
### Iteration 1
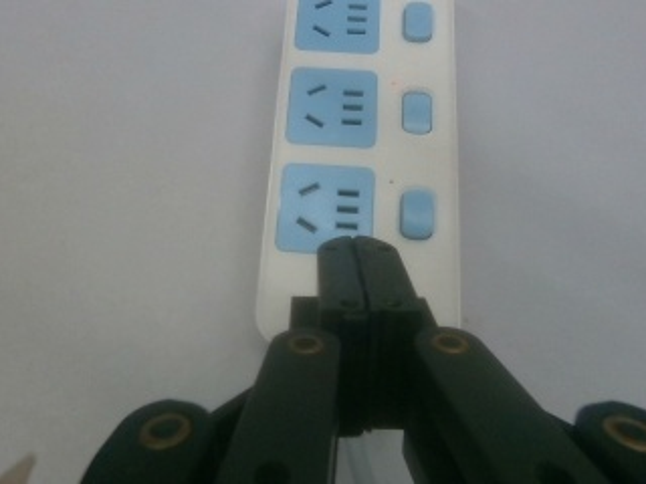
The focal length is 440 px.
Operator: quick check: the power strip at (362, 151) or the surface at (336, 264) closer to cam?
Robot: the surface at (336, 264)

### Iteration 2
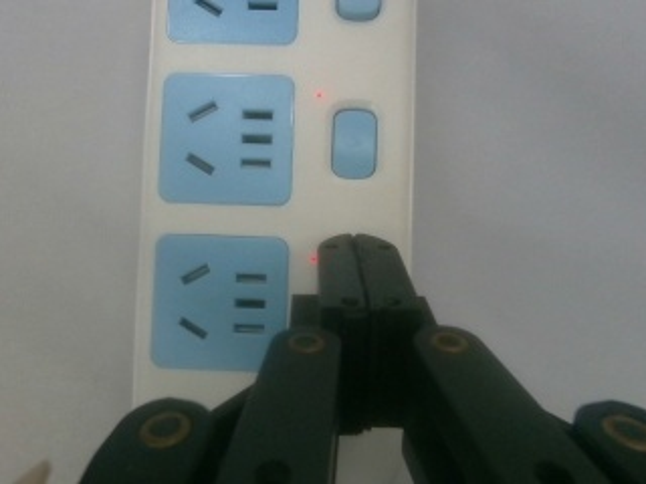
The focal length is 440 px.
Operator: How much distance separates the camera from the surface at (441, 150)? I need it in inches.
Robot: 5.6in
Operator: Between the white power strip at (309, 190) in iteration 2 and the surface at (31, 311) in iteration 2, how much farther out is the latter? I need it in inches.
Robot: 1.0in
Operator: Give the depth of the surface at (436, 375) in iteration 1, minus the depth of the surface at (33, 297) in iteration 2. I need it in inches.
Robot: -2.9in
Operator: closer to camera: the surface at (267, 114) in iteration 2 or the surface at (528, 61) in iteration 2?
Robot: the surface at (267, 114) in iteration 2
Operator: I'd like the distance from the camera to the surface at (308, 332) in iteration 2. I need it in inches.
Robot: 3.0in
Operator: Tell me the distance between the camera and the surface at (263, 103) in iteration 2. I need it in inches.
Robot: 4.5in
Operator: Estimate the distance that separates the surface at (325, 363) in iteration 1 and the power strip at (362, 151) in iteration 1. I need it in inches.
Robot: 4.4in
